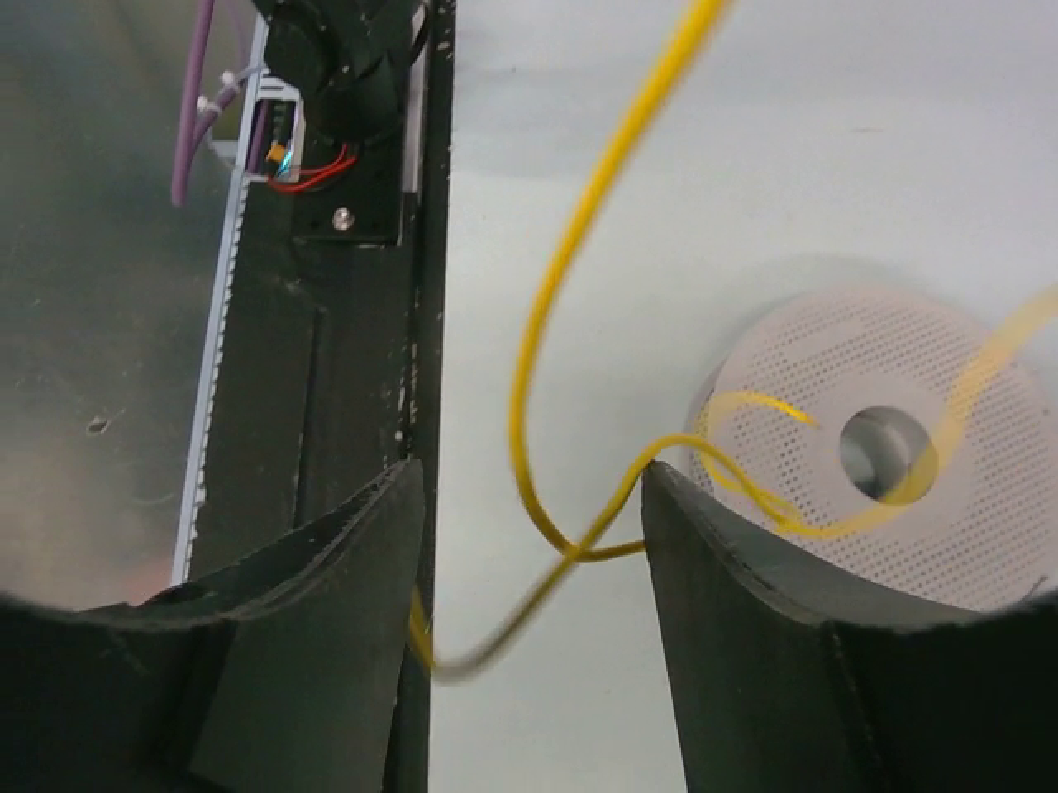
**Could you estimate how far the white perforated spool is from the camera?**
The camera is 0.335 m from the white perforated spool.

